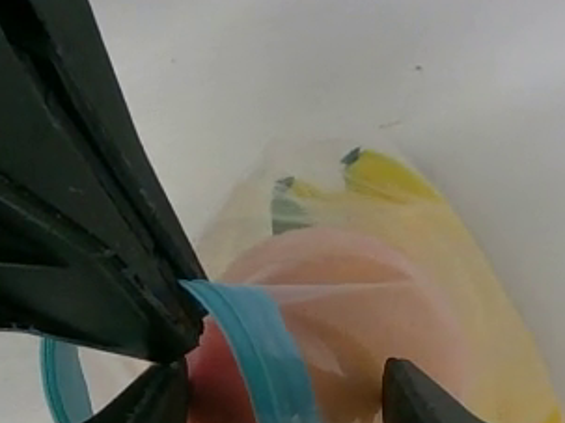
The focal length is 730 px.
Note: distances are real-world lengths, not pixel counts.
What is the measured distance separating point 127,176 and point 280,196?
0.22m

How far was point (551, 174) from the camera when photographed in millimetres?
325

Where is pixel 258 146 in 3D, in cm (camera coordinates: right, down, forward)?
(-1.1, -2.9, 33.6)

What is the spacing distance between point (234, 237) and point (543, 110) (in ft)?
0.49

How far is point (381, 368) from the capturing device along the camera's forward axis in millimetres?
157

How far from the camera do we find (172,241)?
0.12 m

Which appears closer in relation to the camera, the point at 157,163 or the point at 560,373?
the point at 560,373

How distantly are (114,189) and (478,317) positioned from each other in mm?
224

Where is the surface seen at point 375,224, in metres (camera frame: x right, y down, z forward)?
(0.040, 0.006, 0.312)

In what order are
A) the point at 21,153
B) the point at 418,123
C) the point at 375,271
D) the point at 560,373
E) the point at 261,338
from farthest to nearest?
1. the point at 418,123
2. the point at 560,373
3. the point at 375,271
4. the point at 261,338
5. the point at 21,153

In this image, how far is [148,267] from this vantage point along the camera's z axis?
114 millimetres

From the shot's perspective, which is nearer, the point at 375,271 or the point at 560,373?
the point at 375,271

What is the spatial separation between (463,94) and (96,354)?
20.2 cm

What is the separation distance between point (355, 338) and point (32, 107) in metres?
0.09

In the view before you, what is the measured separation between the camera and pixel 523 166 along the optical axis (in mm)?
327

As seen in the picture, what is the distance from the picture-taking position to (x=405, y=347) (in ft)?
0.54

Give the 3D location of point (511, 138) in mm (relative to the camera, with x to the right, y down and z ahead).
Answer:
(103, -32, 330)

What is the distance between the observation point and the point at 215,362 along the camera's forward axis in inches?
5.61

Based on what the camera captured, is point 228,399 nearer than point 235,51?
Yes

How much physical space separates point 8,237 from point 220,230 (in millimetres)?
227

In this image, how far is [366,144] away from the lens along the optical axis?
334 millimetres

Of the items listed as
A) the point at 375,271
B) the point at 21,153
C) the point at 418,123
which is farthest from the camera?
the point at 418,123

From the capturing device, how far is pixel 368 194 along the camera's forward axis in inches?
12.69
